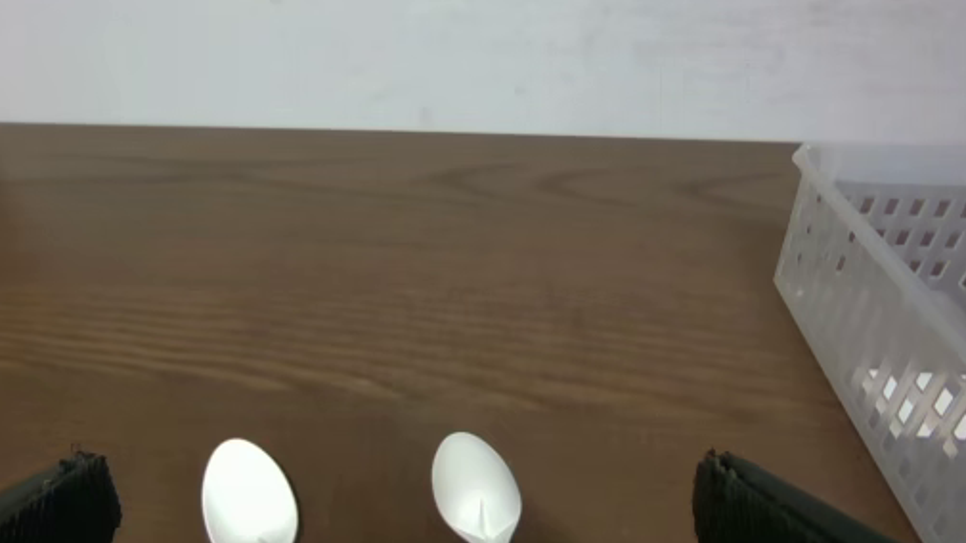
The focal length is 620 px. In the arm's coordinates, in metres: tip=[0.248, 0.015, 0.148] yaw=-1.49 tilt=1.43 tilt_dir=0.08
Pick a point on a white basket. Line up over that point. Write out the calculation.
White basket: at (892, 260)
Where the gripper would land: below the picture
Error right in the picture ≈ 0.214 m
Error up in the picture ≈ 0.164 m
Picture right, in the arm's axes = (cos(yaw), sin(yaw)) = (cos(-1.49), sin(-1.49)) = (0.081, -0.997)
Picture up, in the arm's axes = (-sin(yaw), cos(yaw)) = (0.997, 0.081)
Move = error right · picture right + error up · picture up = 0.214 · (0.081, -0.997) + 0.164 · (0.997, 0.081) = (0.181, -0.200) m
Goal = tip + move = (0.248, 0.015) + (0.181, -0.200) = (0.429, -0.185) m
Length of the move = √(0.181² + (-0.200)²) = 0.270 m
Lined up to begin with (within 0.02 m)? 0.270 ≥ 0.02, so no
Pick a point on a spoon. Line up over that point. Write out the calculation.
Spoon: at (249, 507)
Where the gripper would land: below the picture
Error right in the picture ≈ -0.065 m
Error up in the picture ≈ 0.103 m
Picture right, in the arm's axes = (cos(yaw), sin(yaw)) = (cos(-1.49), sin(-1.49)) = (0.081, -0.997)
Picture up, in the arm's axes = (-sin(yaw), cos(yaw)) = (0.997, 0.081)
Move = error right · picture right + error up · picture up = -0.065 · (0.081, -0.997) + 0.103 · (0.997, 0.081) = (0.097, 0.073) m
Goal = tip + move = (0.248, 0.015) + (0.097, 0.073) = (0.345, 0.088) m
Length of the move = √(0.097² + 0.073²) = 0.121 m
Lined up to begin with (within 0.02 m)? 0.121 ≥ 0.02, so no
